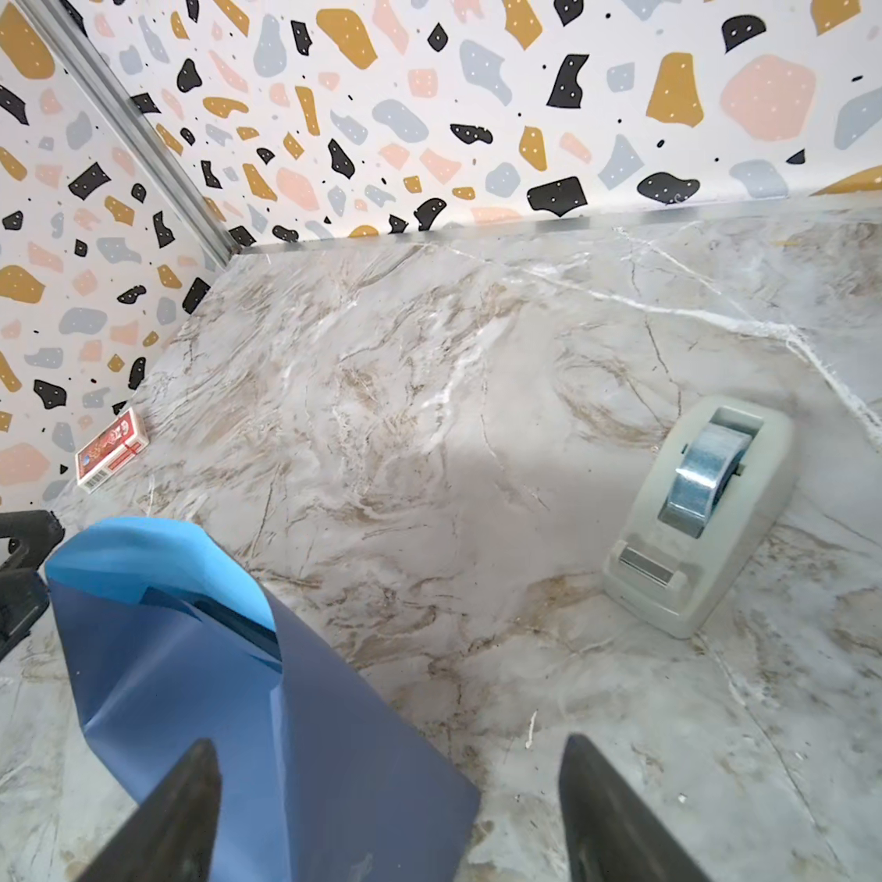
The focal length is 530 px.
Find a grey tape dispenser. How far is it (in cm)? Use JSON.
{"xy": [698, 512], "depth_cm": 26.5}
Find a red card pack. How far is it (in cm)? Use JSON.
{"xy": [111, 449], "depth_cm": 61.0}
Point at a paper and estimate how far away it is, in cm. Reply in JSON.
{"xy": [220, 713], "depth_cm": 22.8}
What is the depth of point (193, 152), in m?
0.711
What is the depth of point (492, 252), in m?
0.525
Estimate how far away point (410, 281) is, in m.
0.559
